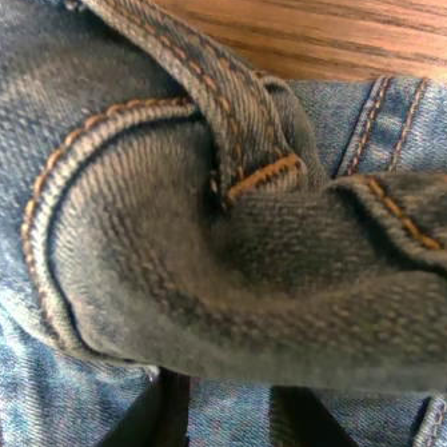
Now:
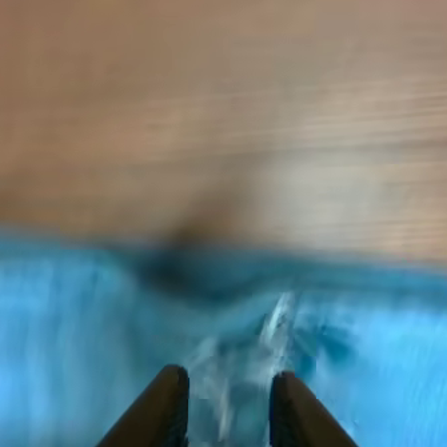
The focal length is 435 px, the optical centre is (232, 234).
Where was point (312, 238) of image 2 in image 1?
out of view
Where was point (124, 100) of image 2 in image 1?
out of view
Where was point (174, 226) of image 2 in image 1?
out of view
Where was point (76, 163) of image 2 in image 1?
out of view
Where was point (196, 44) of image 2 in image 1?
out of view
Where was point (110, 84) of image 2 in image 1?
out of view
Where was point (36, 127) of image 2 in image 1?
out of view
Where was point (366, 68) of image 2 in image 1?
out of view
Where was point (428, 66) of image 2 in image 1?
out of view
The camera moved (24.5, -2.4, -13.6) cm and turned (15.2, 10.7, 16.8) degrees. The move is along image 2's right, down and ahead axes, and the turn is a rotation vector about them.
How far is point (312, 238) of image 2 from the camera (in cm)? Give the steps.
Same point in image 1: out of view, so can't triangulate
Estimated depth ≈ 22.8 cm
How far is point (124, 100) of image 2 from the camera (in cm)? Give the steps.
Same point in image 1: out of view, so can't triangulate
Estimated depth ≈ 23.1 cm
